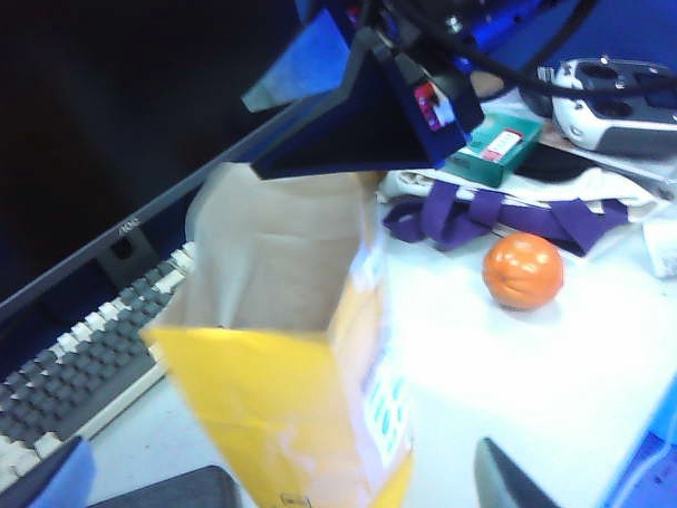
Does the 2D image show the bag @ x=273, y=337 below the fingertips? No
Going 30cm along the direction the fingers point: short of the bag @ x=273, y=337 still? No
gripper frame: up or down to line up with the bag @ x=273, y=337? Down
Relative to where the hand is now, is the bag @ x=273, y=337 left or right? Left
